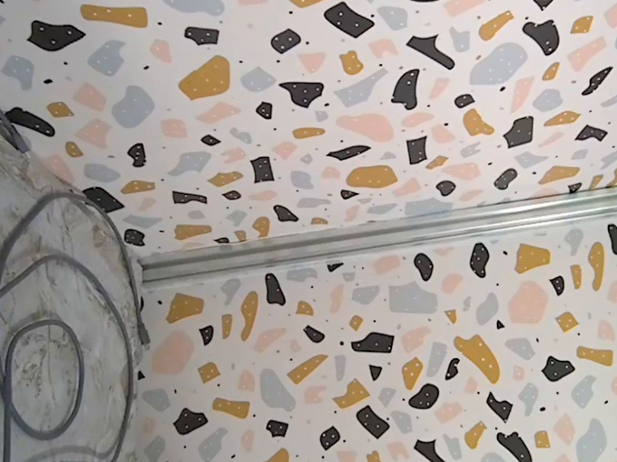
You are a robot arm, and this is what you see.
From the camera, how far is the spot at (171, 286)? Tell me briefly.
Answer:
Looks like 0.896 metres.
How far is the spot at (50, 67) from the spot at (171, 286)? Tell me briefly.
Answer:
Close to 0.393 metres.
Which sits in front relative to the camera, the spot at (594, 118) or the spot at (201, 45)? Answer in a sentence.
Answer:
It looks like the spot at (201, 45) is nearer.
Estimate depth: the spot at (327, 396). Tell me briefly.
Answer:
Roughly 0.818 metres from the viewpoint.
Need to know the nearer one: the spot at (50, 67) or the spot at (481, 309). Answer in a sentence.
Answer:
The spot at (50, 67) is nearer.
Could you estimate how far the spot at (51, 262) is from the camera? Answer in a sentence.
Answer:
I'd estimate 0.630 metres.
